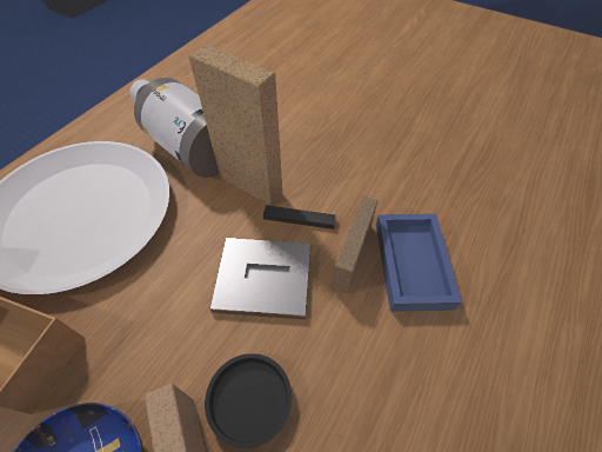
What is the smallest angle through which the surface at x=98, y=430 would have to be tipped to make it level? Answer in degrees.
27°
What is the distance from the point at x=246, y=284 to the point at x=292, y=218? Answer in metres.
0.082 m
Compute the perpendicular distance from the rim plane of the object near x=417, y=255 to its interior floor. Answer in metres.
0.011 m
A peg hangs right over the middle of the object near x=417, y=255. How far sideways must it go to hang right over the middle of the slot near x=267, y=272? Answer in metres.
0.134 m
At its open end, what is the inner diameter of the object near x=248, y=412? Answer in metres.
0.056 m
